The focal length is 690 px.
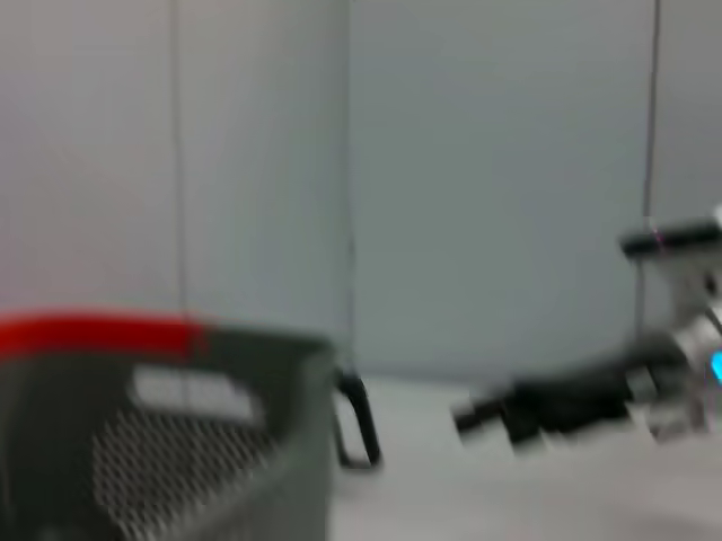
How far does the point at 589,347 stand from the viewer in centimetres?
90.0

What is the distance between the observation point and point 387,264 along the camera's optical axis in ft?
3.218

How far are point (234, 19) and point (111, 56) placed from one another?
18.5 centimetres

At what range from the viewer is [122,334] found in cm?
47.2

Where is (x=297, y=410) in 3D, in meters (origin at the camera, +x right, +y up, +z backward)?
(-0.026, -0.064, -0.322)

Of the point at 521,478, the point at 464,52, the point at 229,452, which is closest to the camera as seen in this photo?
the point at 229,452

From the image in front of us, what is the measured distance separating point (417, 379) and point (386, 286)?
0.463ft

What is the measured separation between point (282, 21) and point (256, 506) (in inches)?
24.64

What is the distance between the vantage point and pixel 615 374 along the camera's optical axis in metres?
0.469

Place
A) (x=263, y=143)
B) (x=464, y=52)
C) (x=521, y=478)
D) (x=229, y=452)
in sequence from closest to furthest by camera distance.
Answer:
(x=229, y=452) → (x=521, y=478) → (x=263, y=143) → (x=464, y=52)

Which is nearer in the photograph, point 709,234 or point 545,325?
point 709,234

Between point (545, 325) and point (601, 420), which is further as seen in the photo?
point (545, 325)

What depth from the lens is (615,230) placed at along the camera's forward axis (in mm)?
866

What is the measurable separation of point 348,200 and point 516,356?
319 millimetres

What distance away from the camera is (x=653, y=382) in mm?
462

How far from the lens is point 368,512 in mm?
582

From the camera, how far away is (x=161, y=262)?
62.4 centimetres

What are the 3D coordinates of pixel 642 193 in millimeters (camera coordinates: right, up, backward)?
(354, 101, -850)

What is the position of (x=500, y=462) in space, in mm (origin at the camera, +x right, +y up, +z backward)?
(144, -185, -680)

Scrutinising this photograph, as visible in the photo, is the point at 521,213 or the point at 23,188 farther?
the point at 521,213

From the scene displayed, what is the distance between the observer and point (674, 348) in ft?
1.507

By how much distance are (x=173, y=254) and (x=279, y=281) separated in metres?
0.196

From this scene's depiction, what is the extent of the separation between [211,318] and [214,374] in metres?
0.256
